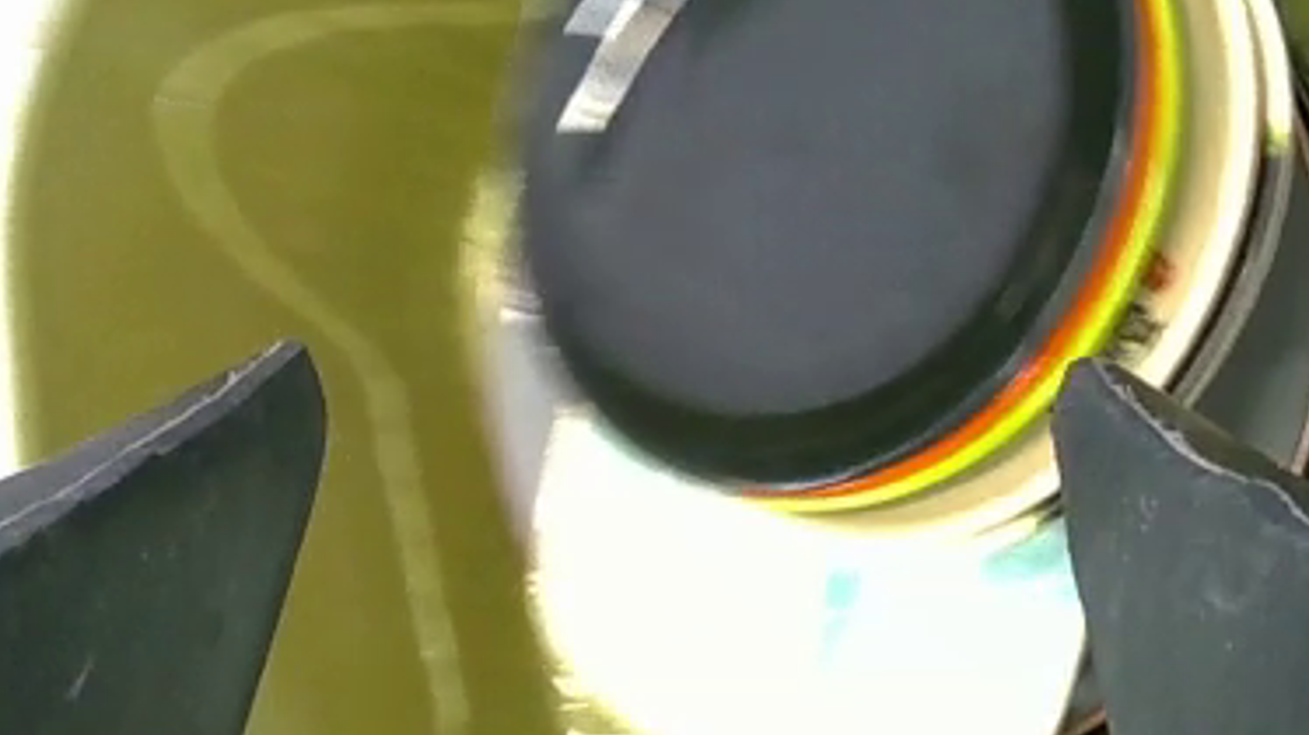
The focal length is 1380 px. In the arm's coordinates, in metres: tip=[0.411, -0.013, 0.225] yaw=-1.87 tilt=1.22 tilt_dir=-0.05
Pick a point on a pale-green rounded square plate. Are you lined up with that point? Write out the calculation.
Pale-green rounded square plate: pixel (813, 656)
Where the gripper would land if lowered straight down: (1195, 498)
Error right in the image ~ -0.065 m
Error up in the image ~ -0.034 m
Image right, in the arm's axes = (cos(yaw), sin(yaw)) = (cos(-1.87), sin(-1.87)) = (-0.295, -0.956)
Image up, in the arm's axes = (-sin(yaw), cos(yaw)) = (0.956, -0.295)
Move = error right * image right + error up * image up = -0.065 * (-0.295, -0.956) + (-0.034) * (0.956, -0.295) = (-0.013, 0.072) m
Target = tip + move = (0.411, -0.013) + (-0.013, 0.072) = (0.398, 0.059) m
Distance to move = sqrt((-0.013)**2 + 0.072**2) = 0.073 m
Lined up (within 0.02 m)? 0.073 >= 0.02, so no
